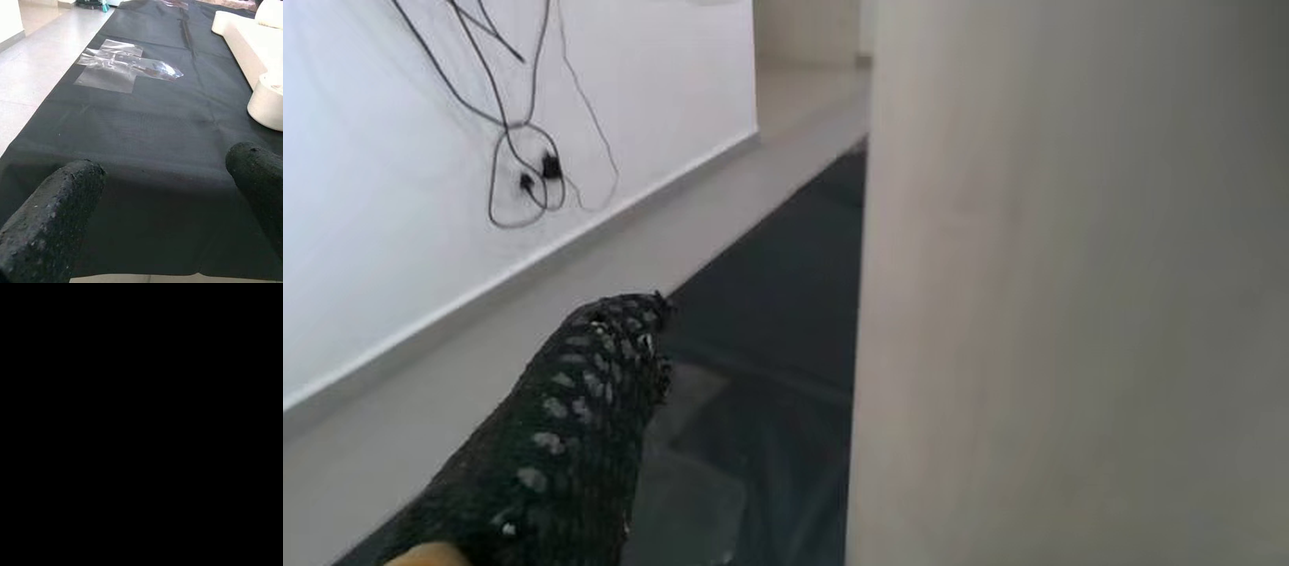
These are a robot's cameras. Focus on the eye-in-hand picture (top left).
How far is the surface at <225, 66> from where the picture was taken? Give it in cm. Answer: 34.2 cm
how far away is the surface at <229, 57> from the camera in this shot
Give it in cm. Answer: 38.0 cm
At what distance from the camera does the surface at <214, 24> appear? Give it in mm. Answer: 466 mm
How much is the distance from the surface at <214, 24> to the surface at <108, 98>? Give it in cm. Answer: 35.7 cm
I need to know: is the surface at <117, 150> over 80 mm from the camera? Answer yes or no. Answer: Yes
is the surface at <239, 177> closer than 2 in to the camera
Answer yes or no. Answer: No
